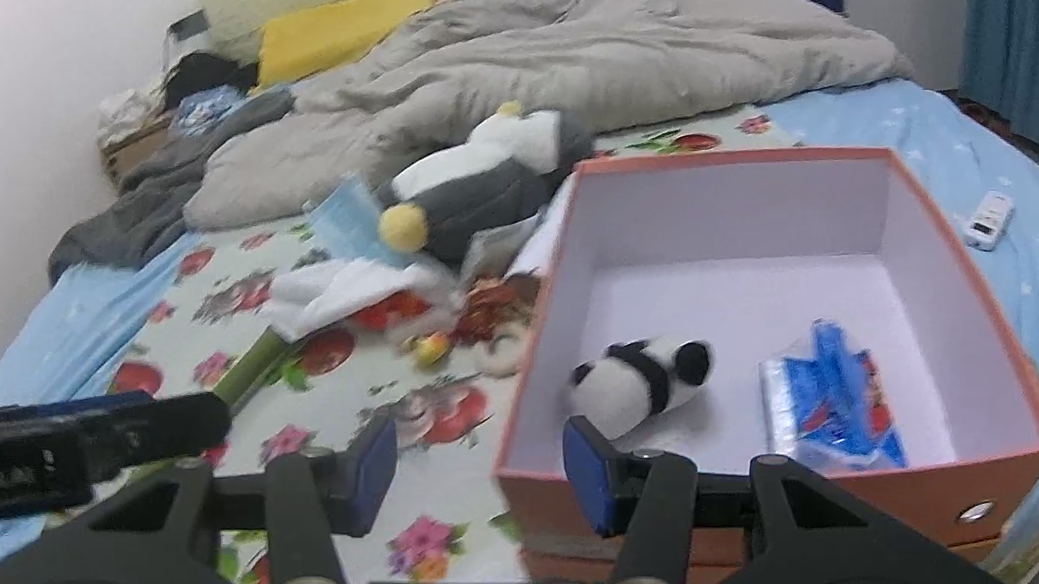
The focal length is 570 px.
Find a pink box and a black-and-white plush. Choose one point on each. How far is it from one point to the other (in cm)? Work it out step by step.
Pink box: pixel (730, 249), depth: about 51.2 cm
Black-and-white plush: pixel (637, 380), depth: about 37.5 cm
Gap across the image: about 17.1 cm
Depth gap = 51.2 - 37.5 = 13.7 cm
Straight-line distance = sqrt(gap across the image^2 + depth gap^2) = sqrt(17.1^2 + 13.7^2) = 21.9 cm
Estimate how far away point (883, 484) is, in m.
0.20
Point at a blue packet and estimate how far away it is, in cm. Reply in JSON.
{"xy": [828, 415], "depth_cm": 31.4}
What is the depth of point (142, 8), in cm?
179.9
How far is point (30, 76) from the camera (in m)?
1.35
